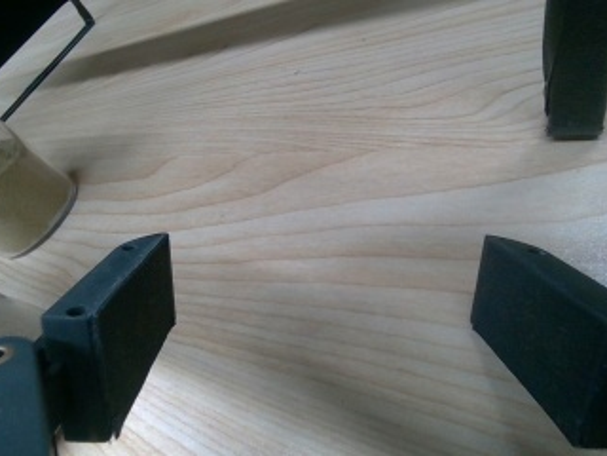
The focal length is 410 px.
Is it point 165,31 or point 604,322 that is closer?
point 604,322

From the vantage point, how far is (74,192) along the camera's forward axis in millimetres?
312

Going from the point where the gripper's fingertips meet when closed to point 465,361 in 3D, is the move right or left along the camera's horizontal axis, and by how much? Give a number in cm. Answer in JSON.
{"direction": "right", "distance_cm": 5.5}

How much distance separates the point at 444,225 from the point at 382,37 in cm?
15.0

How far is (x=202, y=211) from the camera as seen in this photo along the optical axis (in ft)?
0.82

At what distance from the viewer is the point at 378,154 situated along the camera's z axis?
22.0 centimetres

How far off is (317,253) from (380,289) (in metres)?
0.04

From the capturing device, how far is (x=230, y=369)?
18.5 cm

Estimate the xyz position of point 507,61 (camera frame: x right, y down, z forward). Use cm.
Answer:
(10.7, -8.7, 22.0)

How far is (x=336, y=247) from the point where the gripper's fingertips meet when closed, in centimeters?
8.8

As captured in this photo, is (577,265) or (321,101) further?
(321,101)

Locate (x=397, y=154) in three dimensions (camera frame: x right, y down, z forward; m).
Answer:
(0.048, -0.038, 0.215)

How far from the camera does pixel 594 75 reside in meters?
0.16

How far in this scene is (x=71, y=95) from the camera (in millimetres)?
429

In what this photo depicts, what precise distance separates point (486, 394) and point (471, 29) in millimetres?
202

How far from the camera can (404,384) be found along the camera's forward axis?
155 mm

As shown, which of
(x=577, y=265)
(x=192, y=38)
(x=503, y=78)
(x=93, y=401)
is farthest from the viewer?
(x=192, y=38)

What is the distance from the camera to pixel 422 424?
14.6 cm

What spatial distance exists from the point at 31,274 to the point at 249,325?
7.42 inches

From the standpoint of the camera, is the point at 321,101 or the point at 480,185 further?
the point at 321,101

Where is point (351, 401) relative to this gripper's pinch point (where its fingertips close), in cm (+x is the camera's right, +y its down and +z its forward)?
(1.5, 5.8, 4.6)

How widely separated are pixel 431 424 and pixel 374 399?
0.02 m

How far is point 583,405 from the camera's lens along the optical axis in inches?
2.94

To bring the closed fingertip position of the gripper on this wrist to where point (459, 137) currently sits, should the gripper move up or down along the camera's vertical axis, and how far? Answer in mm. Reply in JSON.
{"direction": "up", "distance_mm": 53}

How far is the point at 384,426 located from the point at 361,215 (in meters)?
0.10

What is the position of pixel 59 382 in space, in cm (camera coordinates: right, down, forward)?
(-4.1, 2.6, 6.6)

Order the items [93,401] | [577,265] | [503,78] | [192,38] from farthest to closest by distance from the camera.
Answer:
[192,38], [503,78], [577,265], [93,401]
